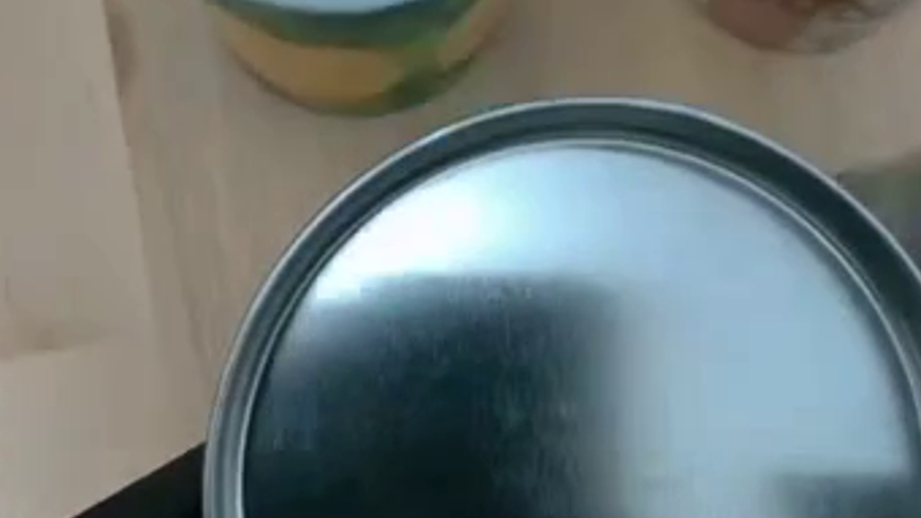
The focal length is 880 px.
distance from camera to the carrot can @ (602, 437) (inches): 3
